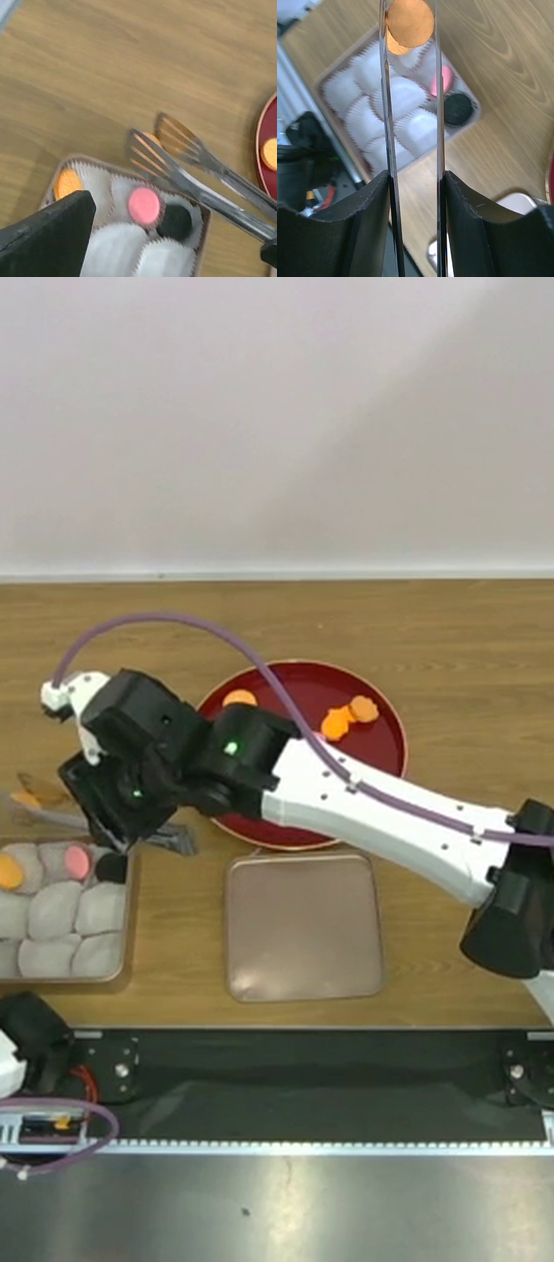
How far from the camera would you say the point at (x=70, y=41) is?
0.573 m

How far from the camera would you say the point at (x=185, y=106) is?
0.571 m

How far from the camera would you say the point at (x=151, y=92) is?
0.568 m

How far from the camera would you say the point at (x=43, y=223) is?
0.114 m

